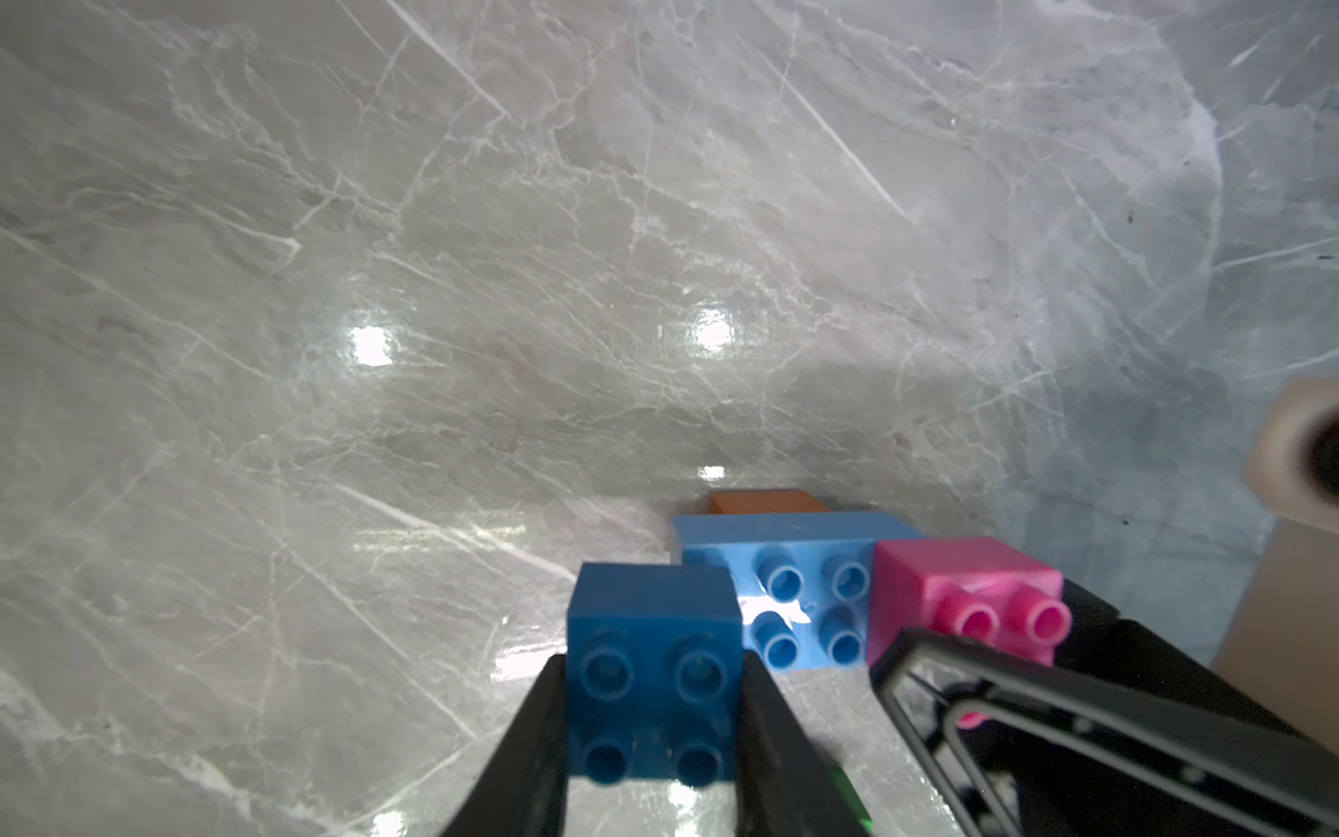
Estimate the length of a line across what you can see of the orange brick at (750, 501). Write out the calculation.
Physical size ≈ 3.4 cm
Opposite edges: (710, 502), (818, 500)
Size in pixels = √((818 − 710)² + (502 − 500)²) = 108 px
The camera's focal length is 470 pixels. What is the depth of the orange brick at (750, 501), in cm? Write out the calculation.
Depth = focal length × physical size / size in pixels = 470 × 3.4 / 108 = 14.8 cm
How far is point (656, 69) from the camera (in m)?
0.139
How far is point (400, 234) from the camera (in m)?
0.136
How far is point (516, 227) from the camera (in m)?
0.139
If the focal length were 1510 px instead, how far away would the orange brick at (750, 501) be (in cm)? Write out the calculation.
Depth = focal length × physical size / size in pixels = 1510 × 3.4 / 108 = 47.5 cm
